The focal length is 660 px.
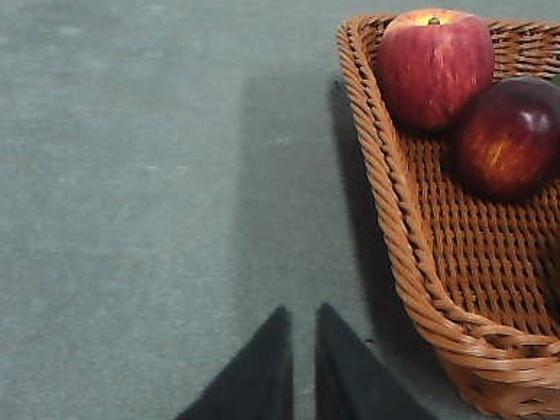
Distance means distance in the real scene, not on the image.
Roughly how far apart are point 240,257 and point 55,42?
276mm

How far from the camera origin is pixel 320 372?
108 mm

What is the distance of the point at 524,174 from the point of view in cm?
32.2

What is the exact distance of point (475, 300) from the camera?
285mm

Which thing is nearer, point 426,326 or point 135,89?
point 426,326

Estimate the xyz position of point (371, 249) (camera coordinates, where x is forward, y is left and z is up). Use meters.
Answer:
(0.321, -0.045, -0.019)

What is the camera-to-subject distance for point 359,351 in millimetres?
103

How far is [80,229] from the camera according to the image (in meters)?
0.321

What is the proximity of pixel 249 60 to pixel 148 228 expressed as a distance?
0.699ft

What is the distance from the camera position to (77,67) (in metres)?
0.463

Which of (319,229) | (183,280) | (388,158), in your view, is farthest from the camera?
(319,229)

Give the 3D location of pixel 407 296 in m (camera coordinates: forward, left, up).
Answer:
(0.216, -0.042, -0.028)

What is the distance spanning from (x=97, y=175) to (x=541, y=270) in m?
0.231

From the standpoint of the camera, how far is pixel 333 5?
61.3 cm

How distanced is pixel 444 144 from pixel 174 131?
16.4cm

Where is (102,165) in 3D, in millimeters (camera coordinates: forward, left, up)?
(365, 98, 25)

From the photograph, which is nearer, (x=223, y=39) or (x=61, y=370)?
(x=61, y=370)

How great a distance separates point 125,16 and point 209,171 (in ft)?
0.803

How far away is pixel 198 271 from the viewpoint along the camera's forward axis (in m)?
0.302

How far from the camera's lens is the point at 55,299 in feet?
0.928

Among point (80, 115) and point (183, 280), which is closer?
point (183, 280)

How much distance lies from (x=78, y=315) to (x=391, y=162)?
0.470 feet

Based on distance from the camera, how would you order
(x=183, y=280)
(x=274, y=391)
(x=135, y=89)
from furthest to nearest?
1. (x=135, y=89)
2. (x=183, y=280)
3. (x=274, y=391)
